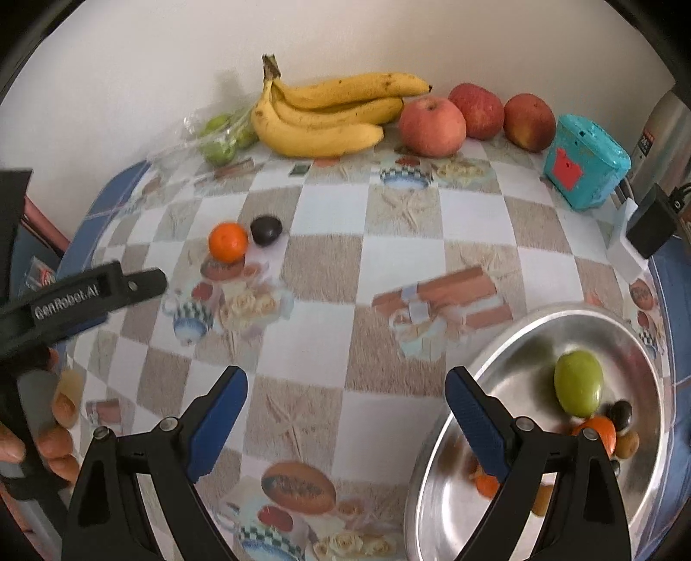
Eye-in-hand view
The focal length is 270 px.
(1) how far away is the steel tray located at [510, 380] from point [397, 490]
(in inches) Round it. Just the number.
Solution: 4
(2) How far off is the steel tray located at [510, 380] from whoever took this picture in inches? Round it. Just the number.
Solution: 6
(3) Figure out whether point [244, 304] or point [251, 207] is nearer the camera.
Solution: point [244, 304]
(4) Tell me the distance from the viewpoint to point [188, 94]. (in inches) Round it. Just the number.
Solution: 12
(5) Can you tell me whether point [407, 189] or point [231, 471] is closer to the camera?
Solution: point [231, 471]
